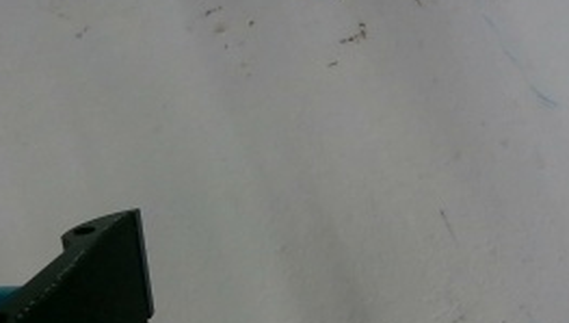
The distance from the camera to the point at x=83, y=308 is 8 centimeters.
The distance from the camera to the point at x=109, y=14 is 24 centimeters.
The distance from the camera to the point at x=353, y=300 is 19 centimeters.
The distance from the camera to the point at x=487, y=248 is 19 centimeters.
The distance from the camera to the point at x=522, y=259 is 19 centimeters.
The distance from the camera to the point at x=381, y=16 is 23 centimeters.
